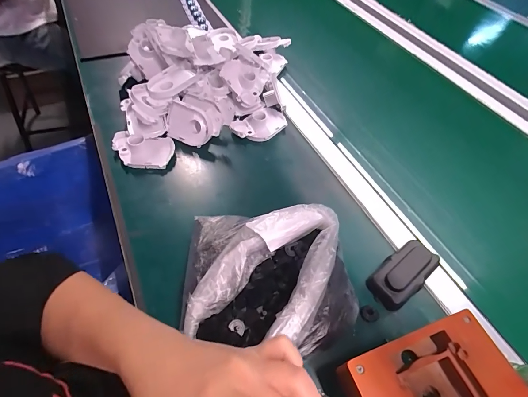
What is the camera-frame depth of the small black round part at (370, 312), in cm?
37.9
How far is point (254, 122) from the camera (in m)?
0.546
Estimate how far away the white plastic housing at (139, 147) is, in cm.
50.2
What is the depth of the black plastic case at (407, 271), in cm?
40.0
